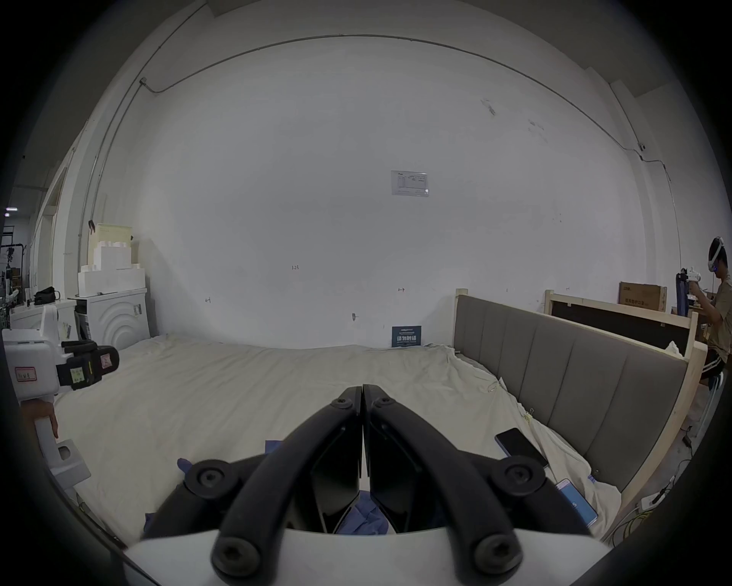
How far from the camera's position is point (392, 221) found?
119.2 cm

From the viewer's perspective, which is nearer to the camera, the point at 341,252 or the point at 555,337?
the point at 555,337

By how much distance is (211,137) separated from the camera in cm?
106.9

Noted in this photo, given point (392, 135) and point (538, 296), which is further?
point (538, 296)

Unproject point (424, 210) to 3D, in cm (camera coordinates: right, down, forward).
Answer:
(34.4, -49.4, 119.1)

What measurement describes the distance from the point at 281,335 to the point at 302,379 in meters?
0.504

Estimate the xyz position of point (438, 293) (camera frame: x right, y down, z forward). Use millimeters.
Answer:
(429, 2, 1240)

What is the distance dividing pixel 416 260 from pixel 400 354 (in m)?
0.536

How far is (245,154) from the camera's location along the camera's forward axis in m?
1.107

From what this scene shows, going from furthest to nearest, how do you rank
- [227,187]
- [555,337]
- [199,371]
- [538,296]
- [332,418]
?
[538,296] > [227,187] > [199,371] > [555,337] > [332,418]

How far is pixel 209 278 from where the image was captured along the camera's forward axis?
46.51 inches

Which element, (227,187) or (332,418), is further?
(227,187)

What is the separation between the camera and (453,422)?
20.29 inches

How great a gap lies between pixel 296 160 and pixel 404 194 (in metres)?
0.700

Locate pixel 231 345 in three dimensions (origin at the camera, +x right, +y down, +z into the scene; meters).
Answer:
(-0.814, 0.311, 1.123)

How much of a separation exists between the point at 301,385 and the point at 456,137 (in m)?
1.700

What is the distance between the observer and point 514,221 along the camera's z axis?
121.2 cm

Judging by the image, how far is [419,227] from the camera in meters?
1.200

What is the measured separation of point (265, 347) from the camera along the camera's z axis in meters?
1.155

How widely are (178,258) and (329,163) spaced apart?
1.240 metres

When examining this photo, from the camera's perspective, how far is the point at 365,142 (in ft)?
3.727

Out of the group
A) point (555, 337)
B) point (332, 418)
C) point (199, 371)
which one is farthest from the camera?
point (199, 371)

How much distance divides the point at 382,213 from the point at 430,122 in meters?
0.782
